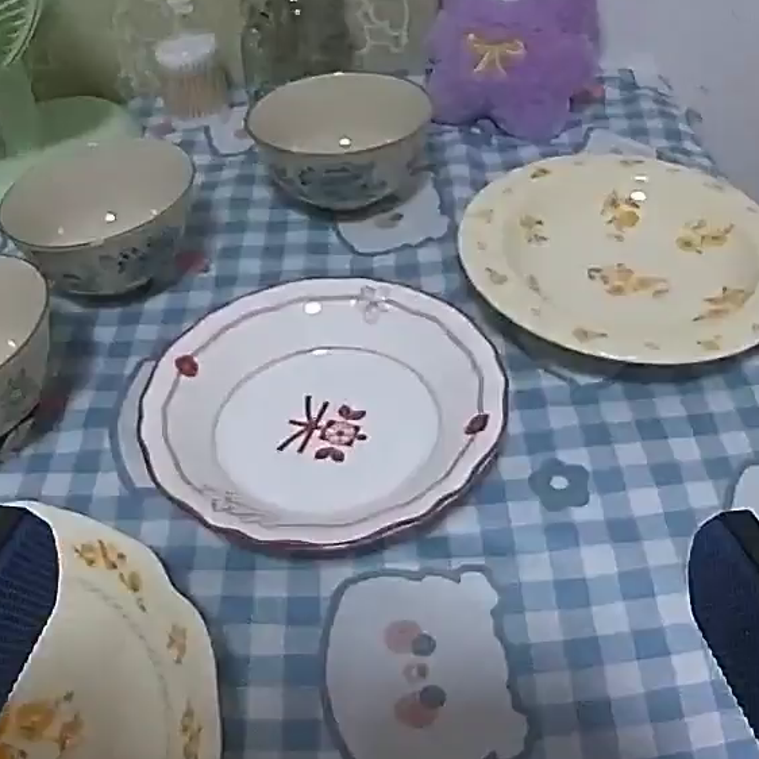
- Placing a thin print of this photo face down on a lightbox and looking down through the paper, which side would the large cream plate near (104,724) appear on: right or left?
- right
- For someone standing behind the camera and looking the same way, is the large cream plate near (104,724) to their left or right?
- left
